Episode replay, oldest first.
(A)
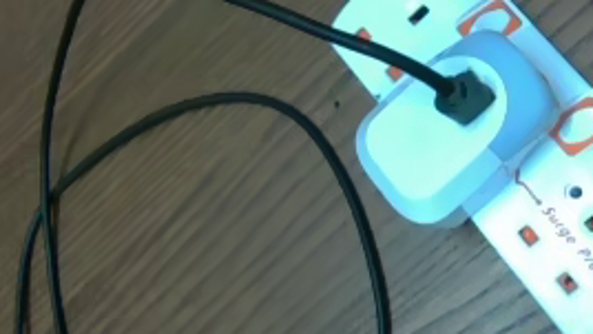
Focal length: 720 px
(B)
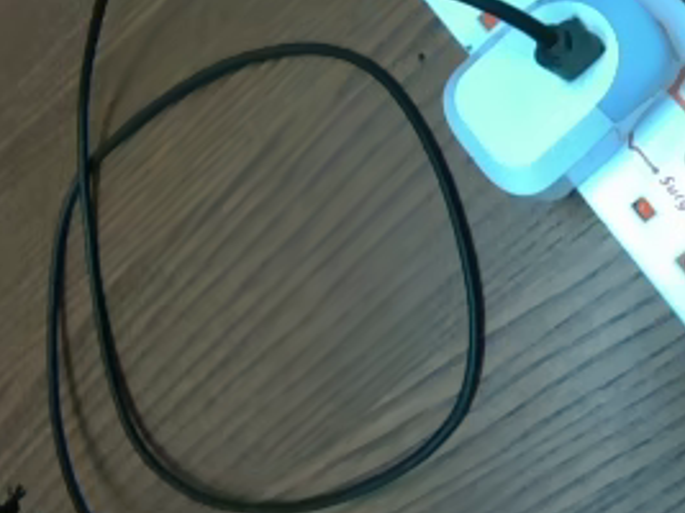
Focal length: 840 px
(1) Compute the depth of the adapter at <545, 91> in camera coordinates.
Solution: 24.2 cm
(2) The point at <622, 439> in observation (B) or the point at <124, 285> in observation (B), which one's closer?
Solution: The point at <622, 439> in observation (B)
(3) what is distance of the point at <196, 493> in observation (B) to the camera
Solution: 37.2 cm
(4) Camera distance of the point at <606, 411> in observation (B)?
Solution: 28.8 cm
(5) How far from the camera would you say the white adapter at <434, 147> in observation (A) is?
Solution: 25.0 cm
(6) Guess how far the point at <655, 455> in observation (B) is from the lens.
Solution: 28.0 cm
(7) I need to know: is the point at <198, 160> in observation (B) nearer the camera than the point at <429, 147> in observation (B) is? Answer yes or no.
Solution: No
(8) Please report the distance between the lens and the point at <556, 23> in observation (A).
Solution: 29.7 cm
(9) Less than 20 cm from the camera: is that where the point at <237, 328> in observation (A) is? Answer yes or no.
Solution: No
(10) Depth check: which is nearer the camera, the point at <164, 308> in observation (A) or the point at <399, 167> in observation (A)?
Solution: The point at <399, 167> in observation (A)
